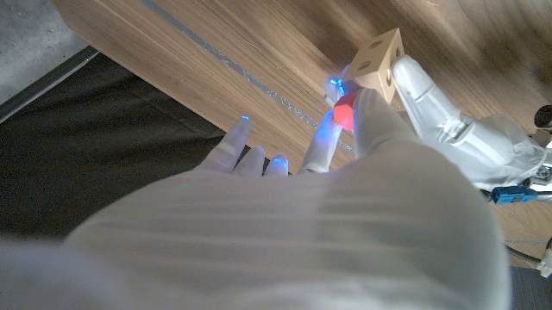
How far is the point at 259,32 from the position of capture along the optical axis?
312 mm

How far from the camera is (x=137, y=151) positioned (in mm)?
499

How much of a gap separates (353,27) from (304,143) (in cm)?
28.2

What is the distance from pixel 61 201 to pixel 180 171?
23.6 centimetres

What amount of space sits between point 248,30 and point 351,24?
0.161 metres

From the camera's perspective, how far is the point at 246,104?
467 mm

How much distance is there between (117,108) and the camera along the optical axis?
49.7 centimetres

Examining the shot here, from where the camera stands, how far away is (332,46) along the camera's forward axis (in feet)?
0.952

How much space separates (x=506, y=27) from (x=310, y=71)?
23.4cm

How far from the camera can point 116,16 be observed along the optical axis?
384 millimetres

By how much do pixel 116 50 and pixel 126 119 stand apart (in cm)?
15.2

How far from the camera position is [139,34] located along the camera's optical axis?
1.321ft

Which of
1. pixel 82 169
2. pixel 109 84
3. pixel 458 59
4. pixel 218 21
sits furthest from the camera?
pixel 109 84

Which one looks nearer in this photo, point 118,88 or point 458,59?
point 458,59

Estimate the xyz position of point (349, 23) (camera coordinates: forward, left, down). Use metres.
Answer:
(0.260, -0.094, -0.173)

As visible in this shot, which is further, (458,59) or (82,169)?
(82,169)

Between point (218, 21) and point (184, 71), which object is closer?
point (218, 21)

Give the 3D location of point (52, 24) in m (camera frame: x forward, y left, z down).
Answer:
(0.450, 0.534, -0.297)

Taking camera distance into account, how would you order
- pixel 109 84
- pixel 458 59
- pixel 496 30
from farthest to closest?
pixel 109 84
pixel 458 59
pixel 496 30

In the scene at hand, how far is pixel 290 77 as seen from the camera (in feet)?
1.185

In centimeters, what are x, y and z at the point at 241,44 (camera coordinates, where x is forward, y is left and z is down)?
(33.9, 6.8, -19.2)

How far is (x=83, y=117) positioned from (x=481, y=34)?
2.466ft

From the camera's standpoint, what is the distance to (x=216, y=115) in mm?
550
